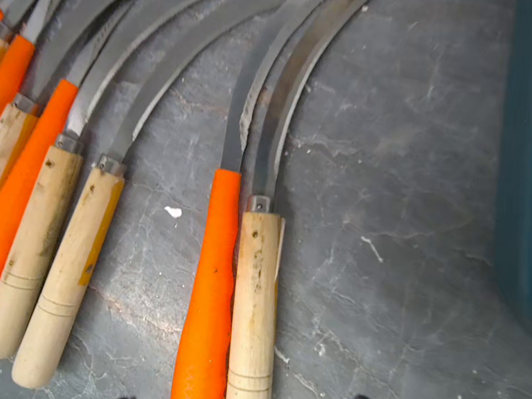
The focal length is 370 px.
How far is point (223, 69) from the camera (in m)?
0.224
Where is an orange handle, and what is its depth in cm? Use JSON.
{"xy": [198, 383], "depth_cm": 19.6}
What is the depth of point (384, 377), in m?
0.190
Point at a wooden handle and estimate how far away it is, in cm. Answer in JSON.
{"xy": [249, 381], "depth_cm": 18.5}
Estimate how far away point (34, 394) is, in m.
0.240
